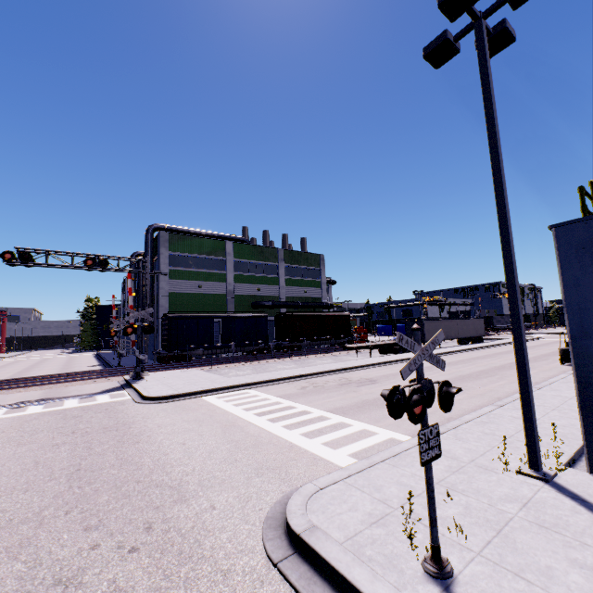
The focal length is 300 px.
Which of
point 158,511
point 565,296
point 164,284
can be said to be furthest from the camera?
point 164,284

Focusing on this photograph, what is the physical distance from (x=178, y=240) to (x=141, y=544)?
113 feet

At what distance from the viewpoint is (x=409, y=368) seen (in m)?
3.58

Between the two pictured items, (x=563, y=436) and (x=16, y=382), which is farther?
(x=16, y=382)

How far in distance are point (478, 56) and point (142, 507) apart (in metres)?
12.0

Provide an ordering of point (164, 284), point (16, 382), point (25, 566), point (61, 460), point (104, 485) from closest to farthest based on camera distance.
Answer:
point (25, 566)
point (104, 485)
point (61, 460)
point (16, 382)
point (164, 284)

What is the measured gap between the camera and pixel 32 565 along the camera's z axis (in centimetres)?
436

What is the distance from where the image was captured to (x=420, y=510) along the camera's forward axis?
4793 mm

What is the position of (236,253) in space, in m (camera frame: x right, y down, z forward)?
(-7.98, -5.75, 39.59)

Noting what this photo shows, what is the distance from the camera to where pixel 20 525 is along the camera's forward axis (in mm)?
5312

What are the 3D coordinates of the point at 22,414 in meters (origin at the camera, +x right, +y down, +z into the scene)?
(-12.40, 5.35, 13.43)

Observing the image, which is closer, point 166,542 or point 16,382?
point 166,542

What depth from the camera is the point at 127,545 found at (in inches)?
185

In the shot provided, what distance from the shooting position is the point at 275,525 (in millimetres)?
4887

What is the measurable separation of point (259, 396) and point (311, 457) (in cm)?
781

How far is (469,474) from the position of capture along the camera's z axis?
19.2ft

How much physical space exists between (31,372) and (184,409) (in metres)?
30.4

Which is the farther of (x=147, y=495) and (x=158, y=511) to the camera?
(x=147, y=495)

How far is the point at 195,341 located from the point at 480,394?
2499cm

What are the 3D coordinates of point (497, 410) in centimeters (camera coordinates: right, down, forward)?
(670, 382, 990)

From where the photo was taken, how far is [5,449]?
9.12 m

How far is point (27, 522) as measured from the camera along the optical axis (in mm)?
5410

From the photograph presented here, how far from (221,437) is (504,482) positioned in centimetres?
734
